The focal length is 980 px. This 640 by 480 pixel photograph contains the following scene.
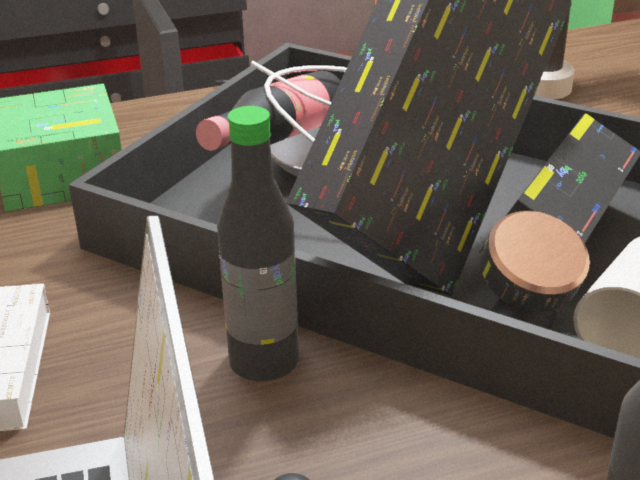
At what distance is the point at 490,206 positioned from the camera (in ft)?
3.39

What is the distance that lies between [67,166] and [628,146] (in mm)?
582

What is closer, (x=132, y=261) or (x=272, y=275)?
(x=272, y=275)

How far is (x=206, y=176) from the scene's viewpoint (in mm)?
1095

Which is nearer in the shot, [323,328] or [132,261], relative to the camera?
[323,328]

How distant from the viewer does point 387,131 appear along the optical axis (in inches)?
30.94

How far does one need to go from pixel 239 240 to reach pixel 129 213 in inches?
8.45

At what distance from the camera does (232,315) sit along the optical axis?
2.580ft

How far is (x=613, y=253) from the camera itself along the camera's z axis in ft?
3.14

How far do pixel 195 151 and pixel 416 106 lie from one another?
1.201 ft

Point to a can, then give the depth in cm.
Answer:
(534, 261), 79.3 cm

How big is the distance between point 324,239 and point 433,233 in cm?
16.6

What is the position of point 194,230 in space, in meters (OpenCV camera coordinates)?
(-0.113, -0.009, 0.882)

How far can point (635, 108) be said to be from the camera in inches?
48.28

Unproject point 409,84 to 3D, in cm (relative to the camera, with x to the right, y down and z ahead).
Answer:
(7.3, -12.7, 79.5)

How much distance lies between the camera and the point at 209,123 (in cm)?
93.0

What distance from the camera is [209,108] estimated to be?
1.10 metres

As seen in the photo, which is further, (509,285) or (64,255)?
(64,255)
